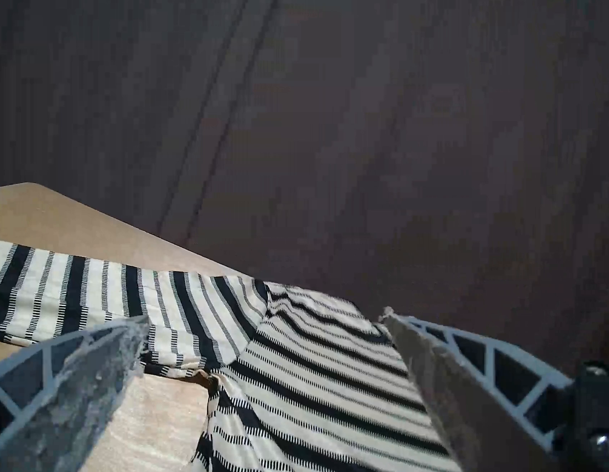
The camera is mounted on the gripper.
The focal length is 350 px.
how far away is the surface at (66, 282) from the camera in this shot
291 mm
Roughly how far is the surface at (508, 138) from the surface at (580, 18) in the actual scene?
465 mm
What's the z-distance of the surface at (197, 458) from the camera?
190 mm
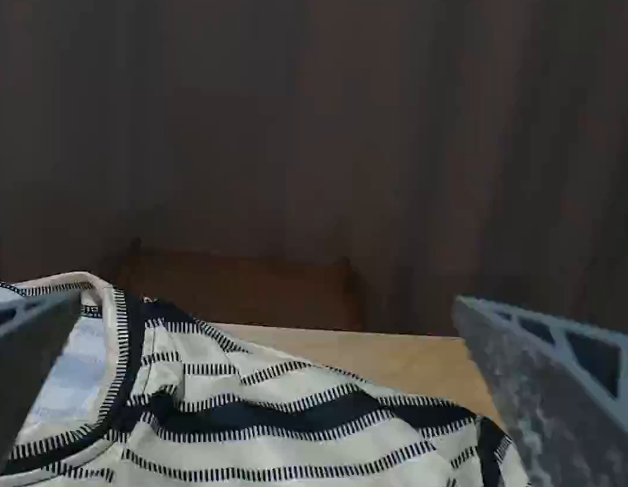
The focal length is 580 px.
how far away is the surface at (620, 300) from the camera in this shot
1086 mm
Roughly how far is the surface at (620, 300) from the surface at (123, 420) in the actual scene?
1069 mm
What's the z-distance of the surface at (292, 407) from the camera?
266 mm
